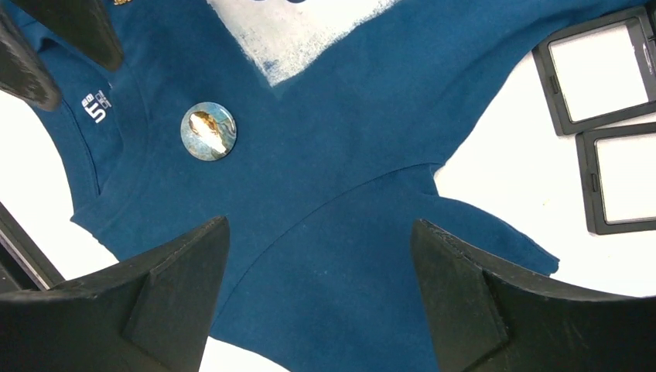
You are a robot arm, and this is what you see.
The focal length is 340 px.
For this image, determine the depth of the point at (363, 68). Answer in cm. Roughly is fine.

24 cm

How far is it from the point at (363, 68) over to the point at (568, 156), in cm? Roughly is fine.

15 cm

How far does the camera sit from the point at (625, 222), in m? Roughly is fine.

0.21 m

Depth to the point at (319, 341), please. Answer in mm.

238 mm

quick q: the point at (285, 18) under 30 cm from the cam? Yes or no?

yes

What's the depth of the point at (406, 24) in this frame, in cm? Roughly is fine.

23 cm

